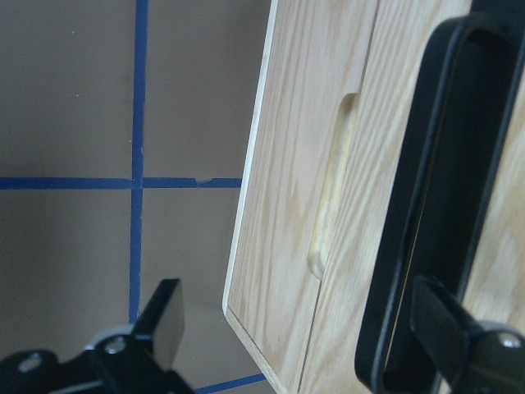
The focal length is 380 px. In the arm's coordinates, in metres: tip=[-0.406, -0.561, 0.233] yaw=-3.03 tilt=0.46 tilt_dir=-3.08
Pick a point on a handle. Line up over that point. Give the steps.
Handle: pixel (471, 69)
Going straight down, the gripper lands at: (176, 187)
Error right in the image ≈ 0.070 m
Error up in the image ≈ 0.087 m
Image right, in the arm's axes = (cos(yaw), sin(yaw)) = (cos(-3.03), sin(-3.03)) = (-0.994, -0.111)
Image up, in the arm's axes = (-sin(yaw), cos(yaw)) = (0.111, -0.994)
Move = error right × image right + error up × image up = 0.070 × (-0.994, -0.111) + 0.087 × (0.111, -0.994) = (-0.060, -0.094) m
Goal = tip + move = (-0.406, -0.561) + (-0.060, -0.094) = (-0.466, -0.655) m
Distance to move = √((-0.060)² + (-0.094)²) = 0.112 m
Already lined up (within 0.02 m)? 0.112 ≥ 0.02, so no
